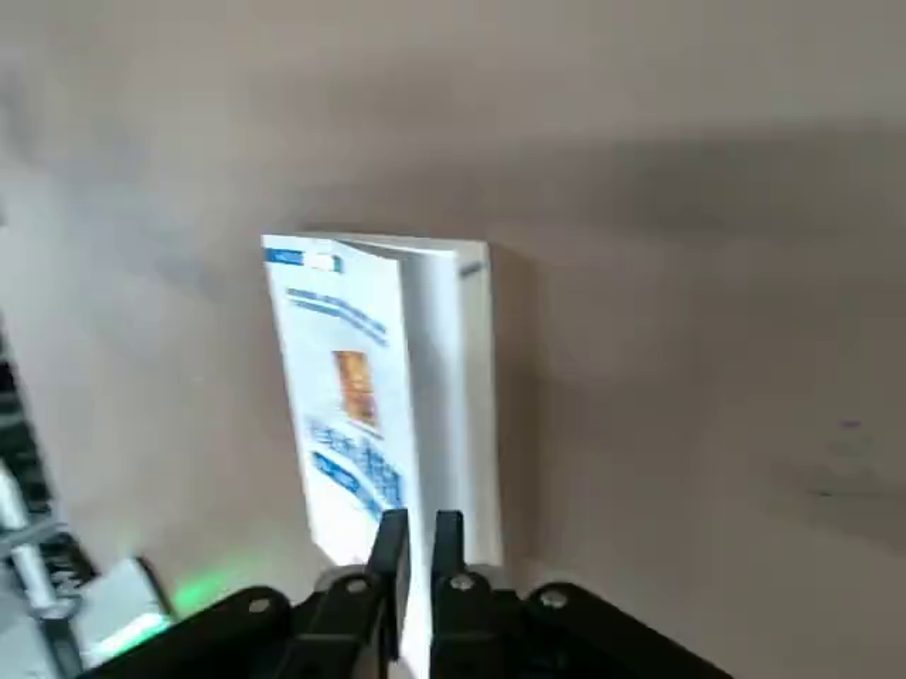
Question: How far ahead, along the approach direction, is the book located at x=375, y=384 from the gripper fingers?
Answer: roughly 132 mm

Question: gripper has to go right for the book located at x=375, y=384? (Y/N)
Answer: N

